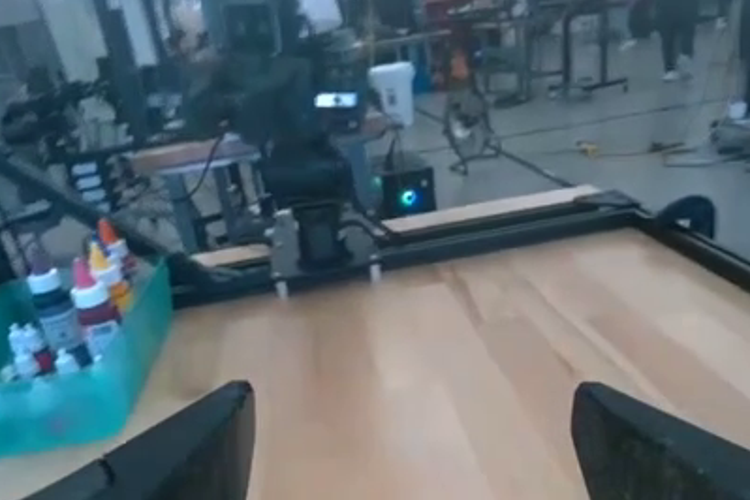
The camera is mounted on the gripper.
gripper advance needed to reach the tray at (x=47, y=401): 30.6 cm
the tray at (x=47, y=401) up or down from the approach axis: Down
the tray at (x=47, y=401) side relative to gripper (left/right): Left
